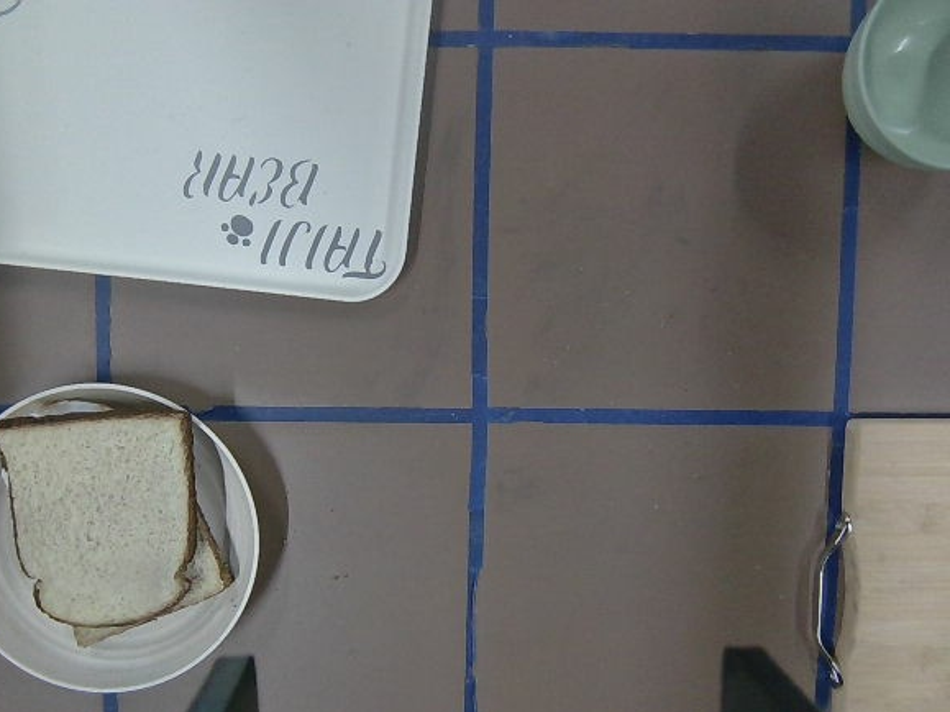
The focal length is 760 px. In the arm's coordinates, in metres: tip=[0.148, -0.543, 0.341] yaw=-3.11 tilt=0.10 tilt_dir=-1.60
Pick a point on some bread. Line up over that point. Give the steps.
Bread: at (102, 483)
Going straight down, the gripper lands at: (445, 474)
Offset right in the picture ≈ -0.208 m
Offset up in the picture ≈ 0.004 m
Picture right, in the arm's axes = (cos(yaw), sin(yaw)) = (cos(-3.11), sin(-3.11)) = (-1.000, -0.032)
Picture up, in the arm's axes = (-sin(yaw), cos(yaw)) = (0.032, -1.000)
Move = offset right * picture right + offset up * picture up = -0.208 * (-1.000, -0.032) + 0.004 * (0.032, -1.000) = (0.208, 0.003) m
Target = tip + move = (0.148, -0.543) + (0.208, 0.003) = (0.356, -0.540) m
Distance to move = sqrt(0.208^2 + 0.003^2) = 0.208 m
Lined up already (within 0.02 m)? 0.208 >= 0.02, so no
